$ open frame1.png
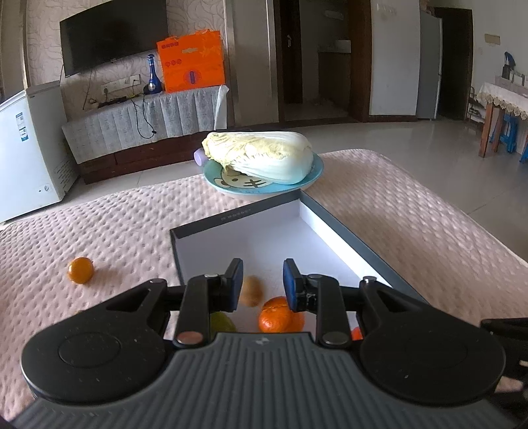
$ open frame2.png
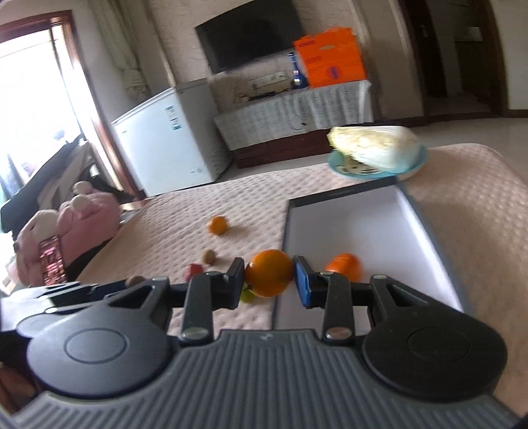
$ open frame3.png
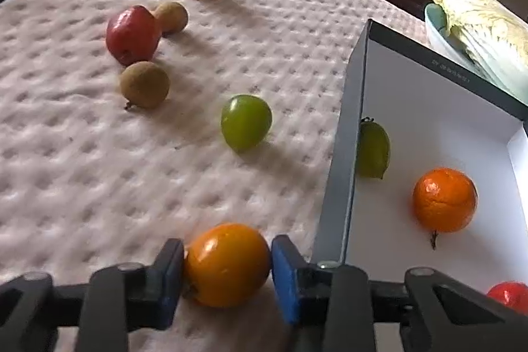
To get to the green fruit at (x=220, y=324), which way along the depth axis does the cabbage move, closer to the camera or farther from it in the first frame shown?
closer
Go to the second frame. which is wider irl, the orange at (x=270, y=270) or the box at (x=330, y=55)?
the box
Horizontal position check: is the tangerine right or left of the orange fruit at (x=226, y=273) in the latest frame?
right
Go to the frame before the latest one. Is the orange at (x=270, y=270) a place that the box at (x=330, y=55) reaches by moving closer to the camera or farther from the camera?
closer
